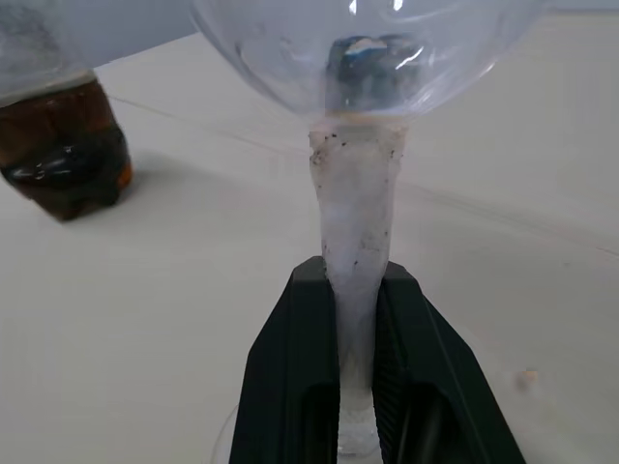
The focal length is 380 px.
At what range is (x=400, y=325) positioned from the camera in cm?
6.5

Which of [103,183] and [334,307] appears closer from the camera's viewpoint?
[334,307]

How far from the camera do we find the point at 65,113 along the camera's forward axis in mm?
205

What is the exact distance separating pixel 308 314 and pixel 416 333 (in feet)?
0.061

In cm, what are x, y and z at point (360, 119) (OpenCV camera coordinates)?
(1.0, -2.0, 6.5)

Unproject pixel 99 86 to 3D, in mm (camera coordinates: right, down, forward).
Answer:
(-119, -87, 222)

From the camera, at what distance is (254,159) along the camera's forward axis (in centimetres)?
26.0

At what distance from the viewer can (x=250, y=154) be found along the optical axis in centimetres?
26.9

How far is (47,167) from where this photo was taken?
0.686ft

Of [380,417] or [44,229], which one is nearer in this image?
[380,417]

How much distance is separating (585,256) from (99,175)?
25.3cm

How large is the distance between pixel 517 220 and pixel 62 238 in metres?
0.248

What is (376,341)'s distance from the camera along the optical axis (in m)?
0.074

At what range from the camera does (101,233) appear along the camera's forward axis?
0.733ft

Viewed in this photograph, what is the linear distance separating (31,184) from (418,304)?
224mm

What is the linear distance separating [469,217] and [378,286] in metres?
0.129

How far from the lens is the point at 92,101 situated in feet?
0.708

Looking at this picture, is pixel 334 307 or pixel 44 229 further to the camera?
pixel 44 229

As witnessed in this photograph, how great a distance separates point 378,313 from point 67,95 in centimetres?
21.3

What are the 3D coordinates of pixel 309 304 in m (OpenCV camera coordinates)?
(0.002, 0.013, 0.068)

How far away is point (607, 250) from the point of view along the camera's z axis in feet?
0.517
